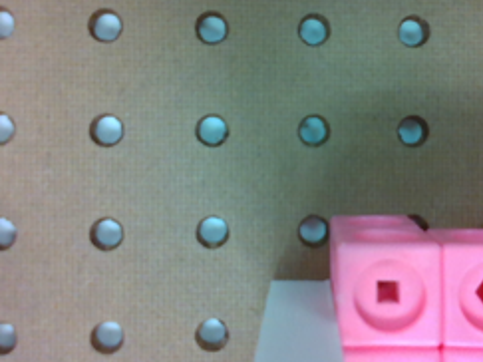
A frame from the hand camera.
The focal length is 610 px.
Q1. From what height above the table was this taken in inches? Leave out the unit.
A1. 6.1

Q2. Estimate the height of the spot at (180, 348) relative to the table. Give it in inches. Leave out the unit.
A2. 0.0

